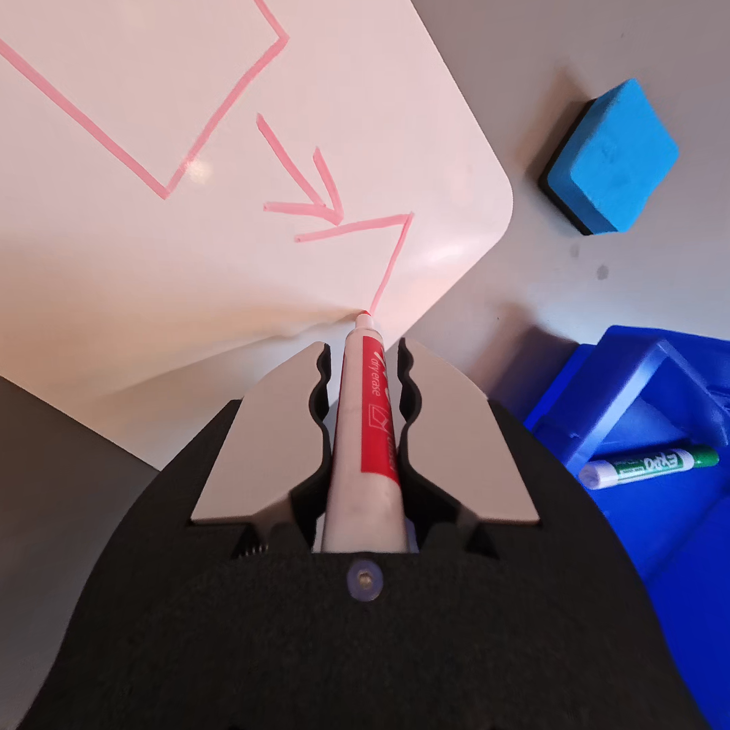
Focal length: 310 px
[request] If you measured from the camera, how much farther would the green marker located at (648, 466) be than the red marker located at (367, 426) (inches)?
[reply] 5.6
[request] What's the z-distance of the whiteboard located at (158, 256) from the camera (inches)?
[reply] 5.2
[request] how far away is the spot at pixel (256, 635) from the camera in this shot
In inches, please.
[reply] 1.7
